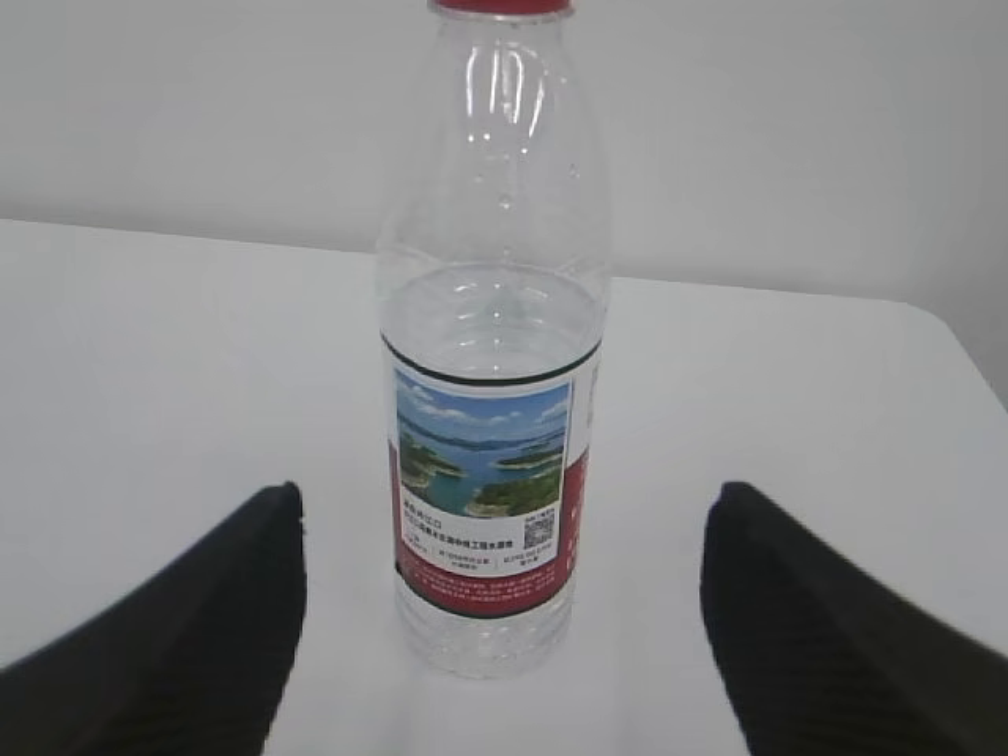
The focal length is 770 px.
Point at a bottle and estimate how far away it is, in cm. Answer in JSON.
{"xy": [495, 244], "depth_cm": 18.8}
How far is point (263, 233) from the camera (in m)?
0.550
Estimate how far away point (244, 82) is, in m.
0.490
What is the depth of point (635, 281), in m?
0.515
